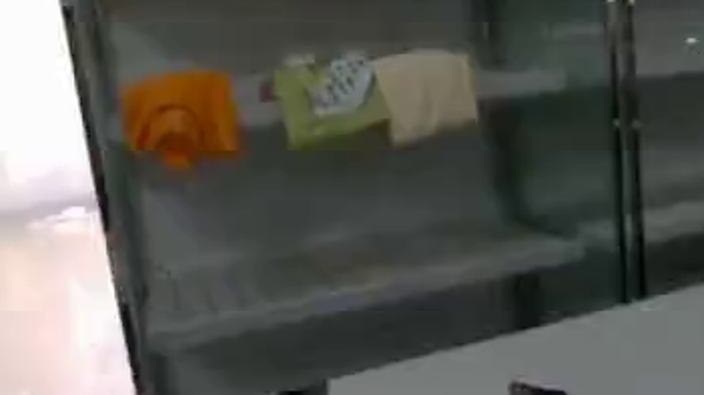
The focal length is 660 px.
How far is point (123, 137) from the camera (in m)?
1.114
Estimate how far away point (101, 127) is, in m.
1.016
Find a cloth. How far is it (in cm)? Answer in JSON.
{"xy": [181, 123], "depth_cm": 110.2}
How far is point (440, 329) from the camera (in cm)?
170.6
